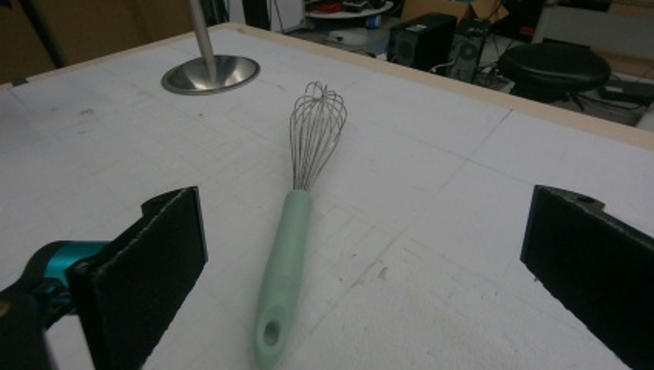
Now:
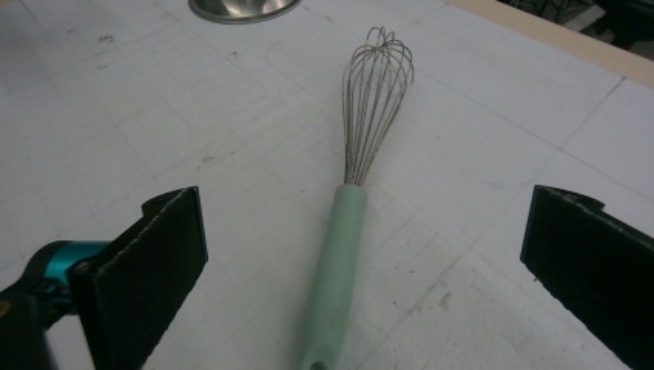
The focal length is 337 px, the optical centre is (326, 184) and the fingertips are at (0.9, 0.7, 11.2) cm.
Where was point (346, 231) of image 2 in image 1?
[294, 222]
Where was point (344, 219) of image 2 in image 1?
[293, 214]
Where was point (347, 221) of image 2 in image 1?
[295, 215]
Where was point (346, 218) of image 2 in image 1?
[294, 212]
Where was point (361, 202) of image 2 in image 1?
[307, 203]
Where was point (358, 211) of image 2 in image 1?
[305, 209]
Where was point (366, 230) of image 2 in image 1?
[314, 229]
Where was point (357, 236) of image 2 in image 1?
[304, 227]
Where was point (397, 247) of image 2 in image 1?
[341, 239]
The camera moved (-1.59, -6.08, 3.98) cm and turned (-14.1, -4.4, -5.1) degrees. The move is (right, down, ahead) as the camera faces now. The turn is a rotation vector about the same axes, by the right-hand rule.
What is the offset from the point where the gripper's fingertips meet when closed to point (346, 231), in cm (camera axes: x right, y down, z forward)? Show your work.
Same point in image 1: (294, 222)
Lens distortion: small
Corrected for the turn = (294, 222) rotated by (14.1, 4.4, 5.1) degrees = (320, 137)
Shift in y = 137 - 231 = -94 px
Pixels from centre = 137 - 184 = -47 px
Depth = (focal length * move down - pixels from centre * move ahead) / shift = (337 * (-6.08) - (-47) * 3.98) / (-94) = (-2048.96 - (-187.06)) / (-94) = -1861.9 / (-94) = 19.8 cm
Right of the camera = (x - centre x) * depth / focal length = (346 - 326) * 19.8 / 337 = 1.2 cm
Down from the camera = (y - centre y) * depth / focal length = (231 - 184) * 19.8 / 337 = 2.8 cm
Offset = (right, down, depth) - fingertips = (1.2, 2.8, 19.8) - (0.9, 0.7, 11.2) = (0.3, 2.1, 8.6) cm
Would the fingertips close on that exact spot? no
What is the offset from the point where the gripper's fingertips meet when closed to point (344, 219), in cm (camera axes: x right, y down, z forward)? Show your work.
Same point in image 1: (293, 214)
Lens distortion: small
Corrected for the turn = (293, 214) rotated by (14.1, 4.4, 5.1) degrees = (320, 129)
Shift in y = 129 - 219 = -90 px
Pixels from centre = 129 - 184 = -55 px
Depth = (focal length * move down - pixels from centre * move ahead) / shift = (337 * (-6.08) - (-55) * 3.98) / (-90) = (-2048.96 - (-218.9)) / (-90) = -1830.06 / (-90) = 20.3 cm
Right of the camera = (x - centre x) * depth / focal length = (344 - 326) * 20.3 / 337 = 1.1 cm
Down from the camera = (y - centre y) * depth / focal length = (219 - 184) * 20.3 / 337 = 2.1 cm
Offset = (right, down, depth) - fingertips = (1.1, 2.1, 20.3) - (0.9, 0.7, 11.2) = (0.2, 1.4, 9.1) cm
Would the fingertips close on that exact spot? no
